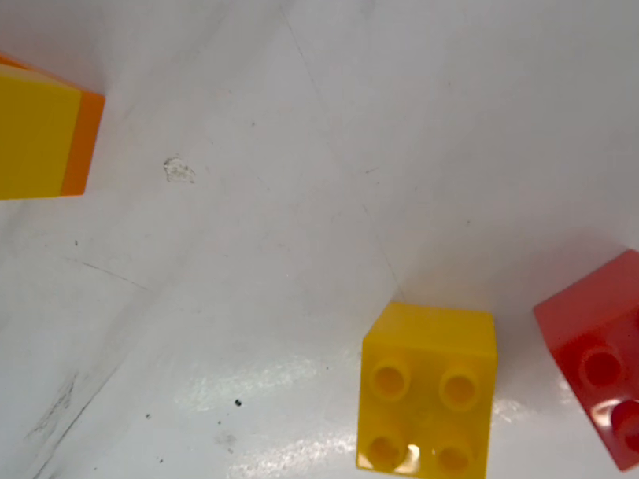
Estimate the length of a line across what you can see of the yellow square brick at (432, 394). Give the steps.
Physical size ≈ 3.1 cm
Edge pixels: (360, 387), (493, 400)
Size in the image = sqrt((493 - 360)^2 + (400 - 387)^2) = 134 px
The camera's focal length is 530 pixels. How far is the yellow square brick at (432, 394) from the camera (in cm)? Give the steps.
Depth = focal length * physical size / size in the image = 530 * 3.1 / 134 = 12.3 cm
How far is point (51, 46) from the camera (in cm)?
17.0
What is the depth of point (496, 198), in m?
0.154
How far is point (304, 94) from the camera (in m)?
0.158
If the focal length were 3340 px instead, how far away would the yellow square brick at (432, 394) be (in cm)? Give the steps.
Depth = focal length * physical size / size in the image = 3340 * 3.1 / 134 = 77.3 cm
